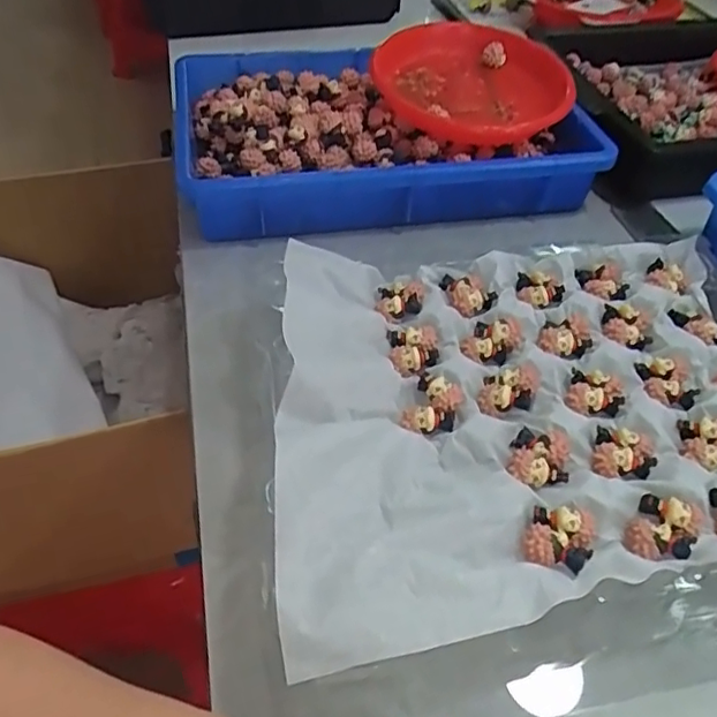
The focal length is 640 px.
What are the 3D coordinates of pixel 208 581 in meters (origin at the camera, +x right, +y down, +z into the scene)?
(-0.080, 0.118, 0.343)

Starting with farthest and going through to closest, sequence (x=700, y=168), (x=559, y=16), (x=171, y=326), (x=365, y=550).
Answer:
(x=559, y=16)
(x=171, y=326)
(x=700, y=168)
(x=365, y=550)

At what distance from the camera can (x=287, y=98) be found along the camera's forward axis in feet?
1.957

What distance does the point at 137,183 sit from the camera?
733 millimetres

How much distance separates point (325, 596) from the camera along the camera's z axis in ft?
0.919

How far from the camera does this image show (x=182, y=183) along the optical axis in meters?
0.491

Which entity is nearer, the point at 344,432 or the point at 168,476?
the point at 344,432

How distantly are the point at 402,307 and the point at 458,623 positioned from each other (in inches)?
8.53

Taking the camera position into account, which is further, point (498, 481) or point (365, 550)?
point (498, 481)

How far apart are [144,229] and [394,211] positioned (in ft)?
1.253

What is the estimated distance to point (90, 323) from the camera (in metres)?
0.779

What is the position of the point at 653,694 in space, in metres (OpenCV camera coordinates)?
(0.140, 0.160, 0.306)

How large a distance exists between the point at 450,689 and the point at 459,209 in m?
0.389

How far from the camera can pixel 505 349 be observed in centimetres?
41.7

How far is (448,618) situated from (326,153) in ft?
1.319

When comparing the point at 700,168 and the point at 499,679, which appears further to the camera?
the point at 700,168

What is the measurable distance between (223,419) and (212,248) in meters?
0.180

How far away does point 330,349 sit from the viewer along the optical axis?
14.77 inches

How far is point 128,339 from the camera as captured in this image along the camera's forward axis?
75.1cm

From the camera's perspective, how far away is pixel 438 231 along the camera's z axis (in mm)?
577

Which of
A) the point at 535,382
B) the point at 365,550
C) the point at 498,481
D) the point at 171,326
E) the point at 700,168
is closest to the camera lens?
the point at 365,550

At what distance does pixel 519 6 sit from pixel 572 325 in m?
0.731

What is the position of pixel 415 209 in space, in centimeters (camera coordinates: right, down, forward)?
(4.9, -12.7, 54.9)
